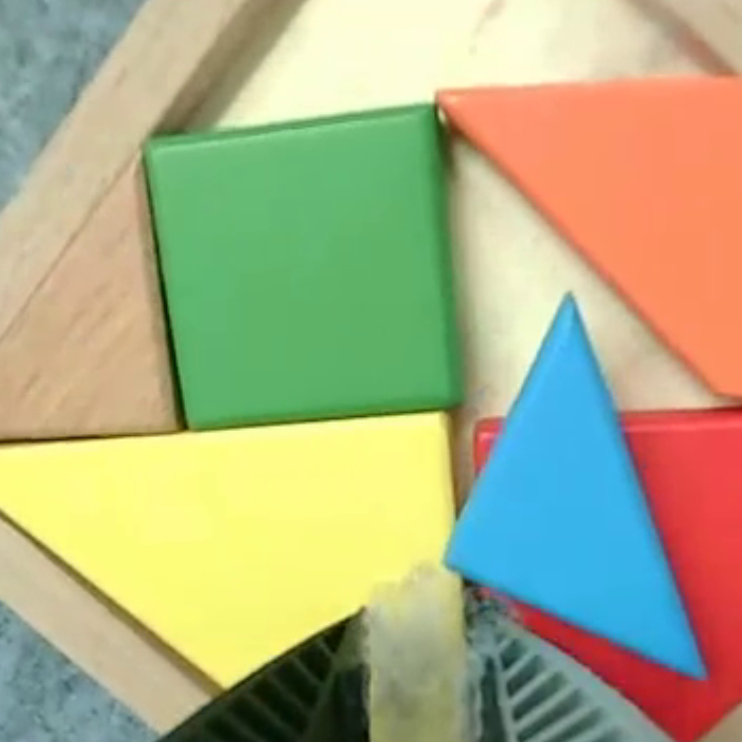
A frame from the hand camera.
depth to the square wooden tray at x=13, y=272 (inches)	5
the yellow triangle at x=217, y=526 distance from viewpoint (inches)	5
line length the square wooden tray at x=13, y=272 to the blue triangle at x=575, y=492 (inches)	3
